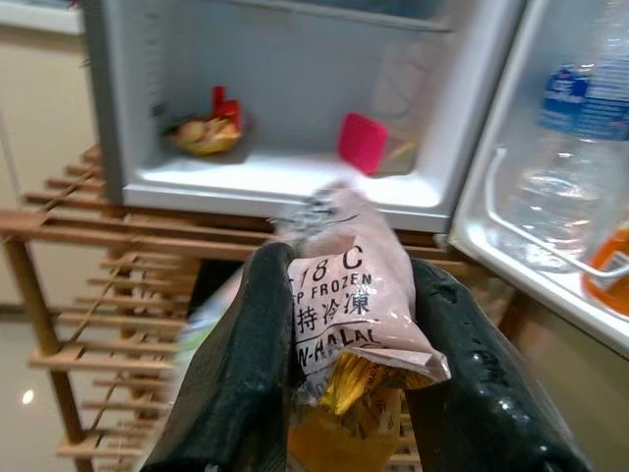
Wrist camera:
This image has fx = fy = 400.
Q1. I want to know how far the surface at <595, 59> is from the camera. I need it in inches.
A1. 10.3

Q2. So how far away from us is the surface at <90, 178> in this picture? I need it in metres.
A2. 0.512

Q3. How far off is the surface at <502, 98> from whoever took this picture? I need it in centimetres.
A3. 34.5

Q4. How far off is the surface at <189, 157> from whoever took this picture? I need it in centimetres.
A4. 49.2

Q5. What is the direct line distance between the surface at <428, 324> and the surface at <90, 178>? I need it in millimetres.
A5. 550

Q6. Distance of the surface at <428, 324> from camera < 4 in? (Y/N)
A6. Y

